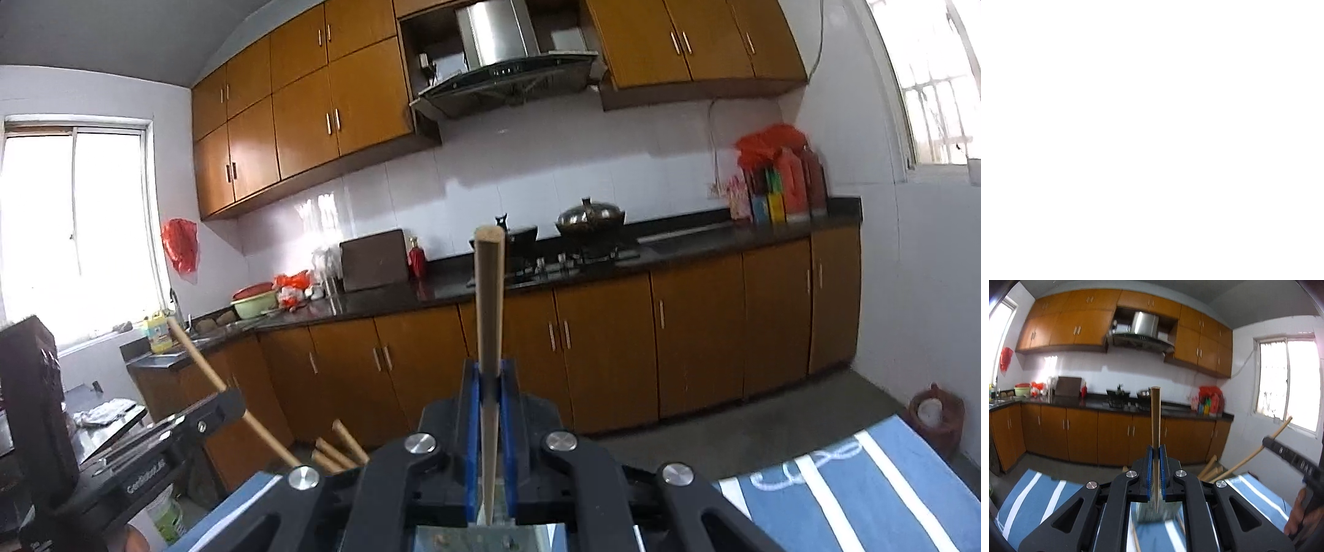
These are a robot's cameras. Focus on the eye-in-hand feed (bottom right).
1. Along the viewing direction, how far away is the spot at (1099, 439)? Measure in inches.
53.0 inches
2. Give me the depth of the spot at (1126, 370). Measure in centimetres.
180.5 centimetres
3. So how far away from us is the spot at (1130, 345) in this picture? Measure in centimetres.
162.0 centimetres
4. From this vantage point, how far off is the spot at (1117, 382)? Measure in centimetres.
180.2 centimetres
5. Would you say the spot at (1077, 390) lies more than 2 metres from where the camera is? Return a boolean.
false
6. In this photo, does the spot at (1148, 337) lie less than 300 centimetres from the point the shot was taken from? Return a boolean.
true
